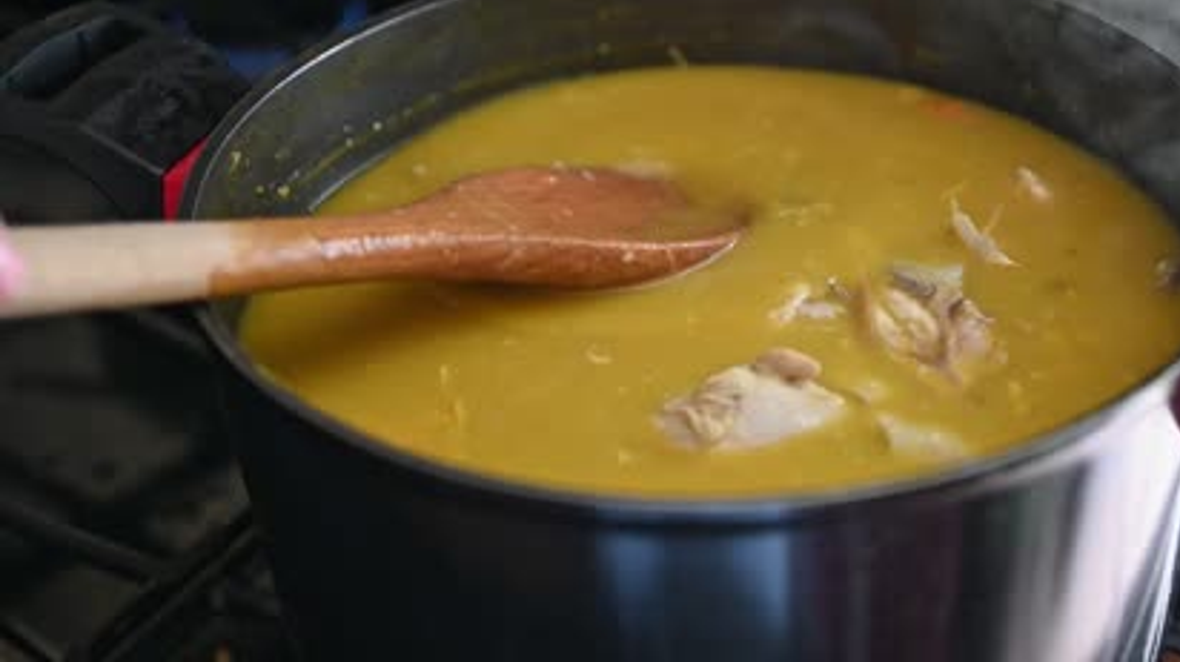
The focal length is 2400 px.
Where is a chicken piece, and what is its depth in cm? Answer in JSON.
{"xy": [751, 405], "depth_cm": 63.0}
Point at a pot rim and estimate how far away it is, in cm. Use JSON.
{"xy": [774, 500], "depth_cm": 50.8}
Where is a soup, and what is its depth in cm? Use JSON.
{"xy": [774, 333], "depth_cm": 67.7}
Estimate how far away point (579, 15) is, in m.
0.782
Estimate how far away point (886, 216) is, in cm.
73.5
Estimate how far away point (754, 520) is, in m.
0.511
